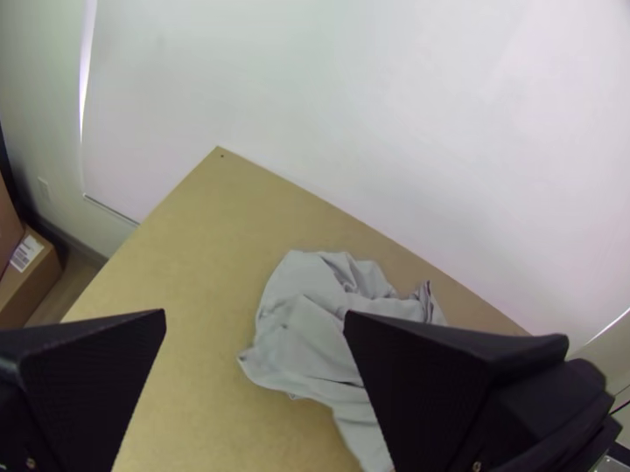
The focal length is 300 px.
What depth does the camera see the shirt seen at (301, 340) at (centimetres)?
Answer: 34.1 centimeters
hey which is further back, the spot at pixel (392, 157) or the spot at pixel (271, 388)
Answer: the spot at pixel (392, 157)
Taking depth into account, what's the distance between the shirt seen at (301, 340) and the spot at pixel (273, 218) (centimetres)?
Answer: 23.7 centimeters
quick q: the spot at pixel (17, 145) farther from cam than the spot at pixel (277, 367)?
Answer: yes
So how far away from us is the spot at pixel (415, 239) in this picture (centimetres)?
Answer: 63.9 centimeters
